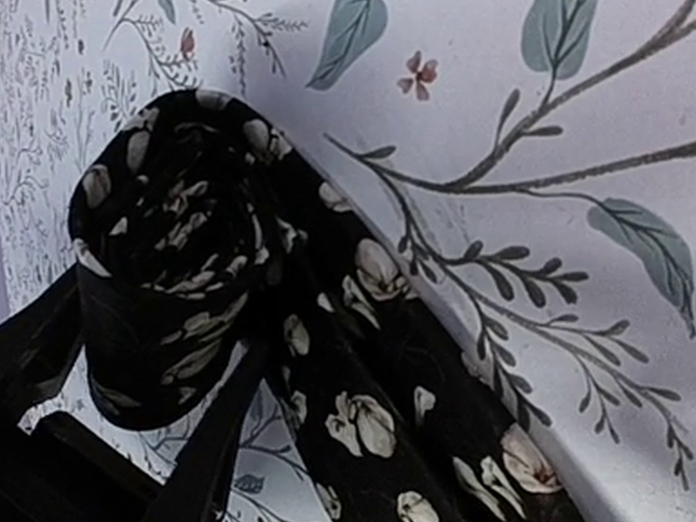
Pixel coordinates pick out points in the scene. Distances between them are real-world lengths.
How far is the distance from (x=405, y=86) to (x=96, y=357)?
0.103 meters

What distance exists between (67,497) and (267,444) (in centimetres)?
7.3

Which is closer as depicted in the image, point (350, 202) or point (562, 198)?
point (562, 198)

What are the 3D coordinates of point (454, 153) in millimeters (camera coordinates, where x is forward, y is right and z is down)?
(126, 22, -22)

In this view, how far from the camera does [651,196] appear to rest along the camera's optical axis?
0.308ft

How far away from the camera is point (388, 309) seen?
0.459 ft

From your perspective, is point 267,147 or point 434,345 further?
point 267,147

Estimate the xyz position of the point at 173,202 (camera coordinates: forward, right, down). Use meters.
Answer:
(0.166, -0.048, -0.016)

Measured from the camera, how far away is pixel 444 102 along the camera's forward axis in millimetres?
125

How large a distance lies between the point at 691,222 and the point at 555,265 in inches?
1.12

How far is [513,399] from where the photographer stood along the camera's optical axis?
4.83 inches

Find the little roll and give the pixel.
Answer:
(171,272)

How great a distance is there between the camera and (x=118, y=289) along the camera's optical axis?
0.130 metres

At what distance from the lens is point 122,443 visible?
35.3cm

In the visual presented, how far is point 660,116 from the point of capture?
9.0 cm

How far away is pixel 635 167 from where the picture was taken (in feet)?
0.313

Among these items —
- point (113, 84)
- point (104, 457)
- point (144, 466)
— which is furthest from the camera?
point (144, 466)

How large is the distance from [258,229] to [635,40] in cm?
10.6
